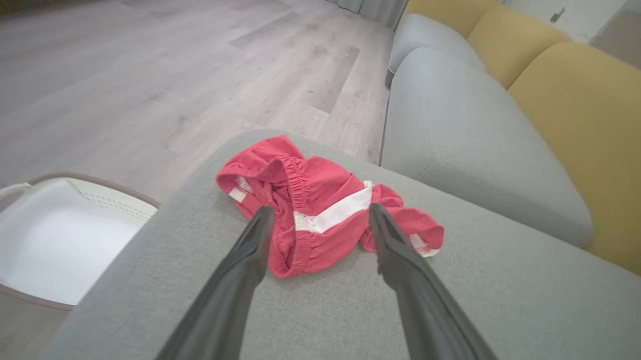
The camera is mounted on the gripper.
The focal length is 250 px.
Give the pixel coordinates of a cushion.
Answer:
(300,309)
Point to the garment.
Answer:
(310,180)
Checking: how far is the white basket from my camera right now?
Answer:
That's 0.463 m.
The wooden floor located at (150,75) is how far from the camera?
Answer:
About 1.029 m from the camera.
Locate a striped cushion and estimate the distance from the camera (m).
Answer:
I can't see the striped cushion here.
